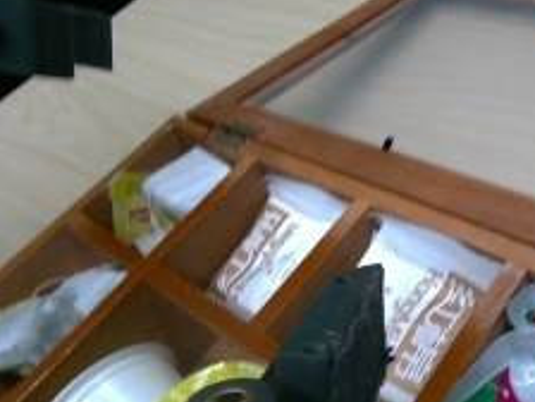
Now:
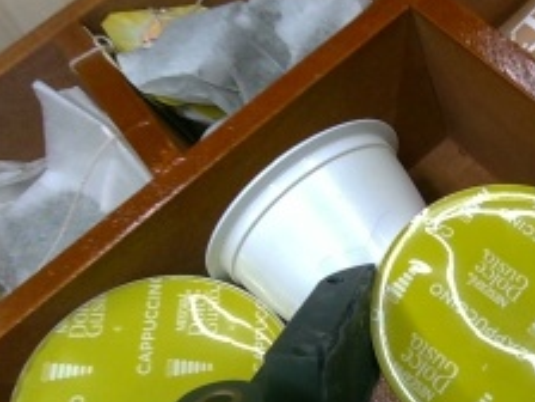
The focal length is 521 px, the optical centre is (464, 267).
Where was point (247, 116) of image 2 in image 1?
[43, 366]
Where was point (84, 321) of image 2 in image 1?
out of view
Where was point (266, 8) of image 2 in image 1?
[65, 295]
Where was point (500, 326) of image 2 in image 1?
out of view
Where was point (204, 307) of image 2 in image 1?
out of view
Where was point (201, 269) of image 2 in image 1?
out of view
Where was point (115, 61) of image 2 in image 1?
out of view
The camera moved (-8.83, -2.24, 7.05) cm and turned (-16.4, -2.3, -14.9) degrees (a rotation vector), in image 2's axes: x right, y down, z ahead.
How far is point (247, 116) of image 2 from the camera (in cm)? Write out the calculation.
Match in image 1: (43, 366)
Lens distortion: too large to triangulate
Estimated depth ≈ 10.8 cm
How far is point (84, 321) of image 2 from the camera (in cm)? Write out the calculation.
Match in image 1: out of view, so can't triangulate
Estimated depth ≈ 10.5 cm
